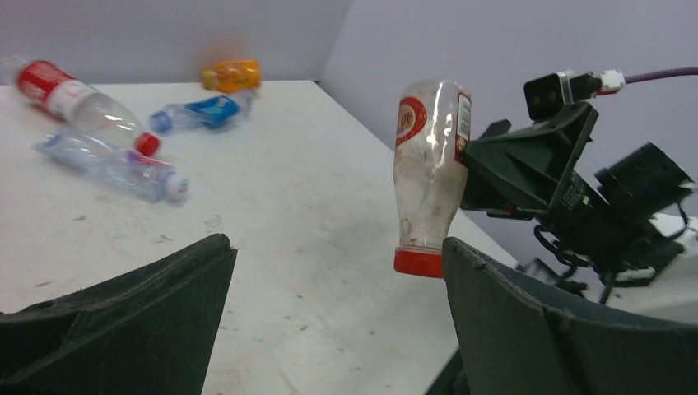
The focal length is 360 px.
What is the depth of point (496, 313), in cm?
9.3
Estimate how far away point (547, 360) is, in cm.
6.8
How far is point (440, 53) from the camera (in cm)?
80.1
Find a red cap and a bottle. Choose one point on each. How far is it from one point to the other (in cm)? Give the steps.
Red cap: at (420, 263), depth ≈ 24.9 cm
Bottle: at (430, 170), depth ≈ 25.0 cm
Gap in the image plane ≈ 6.6 cm
Depth gap = 25.0 − 24.9 = 0.1 cm
Total distance = √(gap in the image plane² + depth gap²) = √(6.6² + 0.1²) = 6.6 cm
